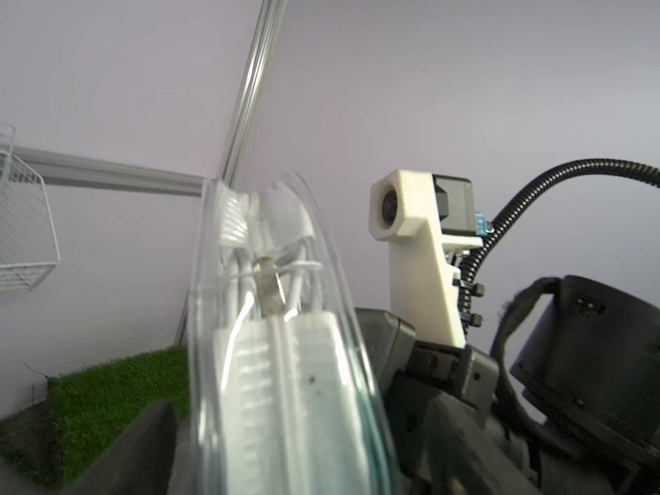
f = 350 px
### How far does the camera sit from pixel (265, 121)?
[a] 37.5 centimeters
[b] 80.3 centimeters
b

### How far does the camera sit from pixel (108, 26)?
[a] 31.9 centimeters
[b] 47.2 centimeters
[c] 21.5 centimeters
b

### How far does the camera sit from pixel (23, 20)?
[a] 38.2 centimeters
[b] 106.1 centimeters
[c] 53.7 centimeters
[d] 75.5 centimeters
a

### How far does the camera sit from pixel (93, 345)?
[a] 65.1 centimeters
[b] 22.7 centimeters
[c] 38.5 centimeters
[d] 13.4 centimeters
a

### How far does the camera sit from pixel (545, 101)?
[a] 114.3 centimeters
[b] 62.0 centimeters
b

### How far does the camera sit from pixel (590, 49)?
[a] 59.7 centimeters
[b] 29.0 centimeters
a

